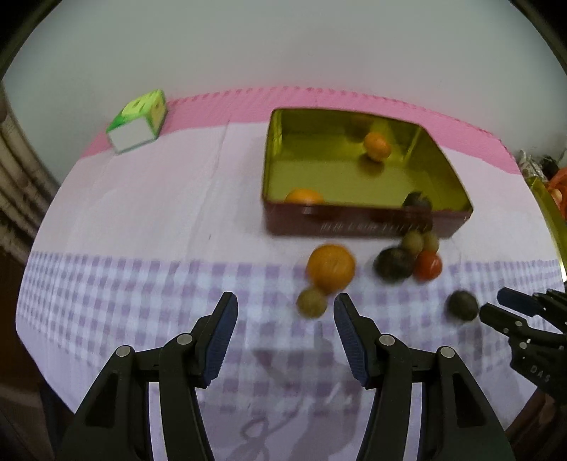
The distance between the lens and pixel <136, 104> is 29.0 cm.
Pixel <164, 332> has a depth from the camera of 16.9 cm.
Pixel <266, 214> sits 19.2 cm from the camera.
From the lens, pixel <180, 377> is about 5.5 cm away.
